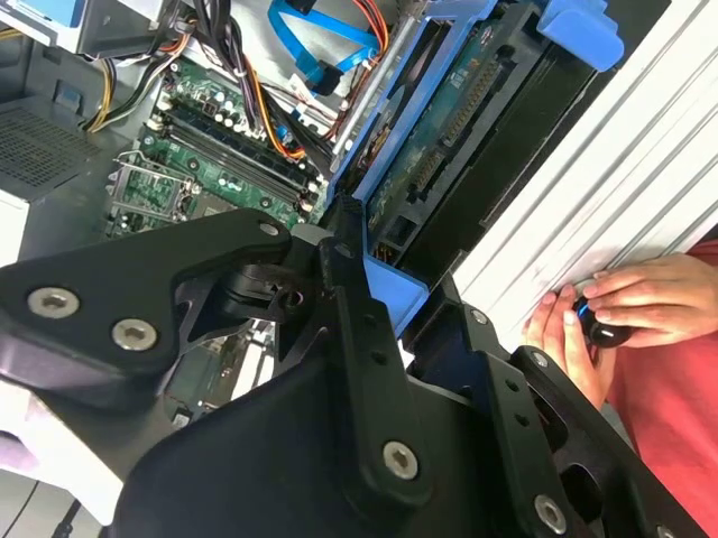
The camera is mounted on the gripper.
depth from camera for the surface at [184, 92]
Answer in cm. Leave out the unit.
38.3
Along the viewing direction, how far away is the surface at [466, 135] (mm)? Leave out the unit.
115
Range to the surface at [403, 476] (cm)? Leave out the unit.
6.2
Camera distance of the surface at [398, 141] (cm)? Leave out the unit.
14.0
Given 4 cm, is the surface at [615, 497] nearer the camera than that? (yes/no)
No.
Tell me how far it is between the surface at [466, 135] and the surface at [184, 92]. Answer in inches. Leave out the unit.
13.5
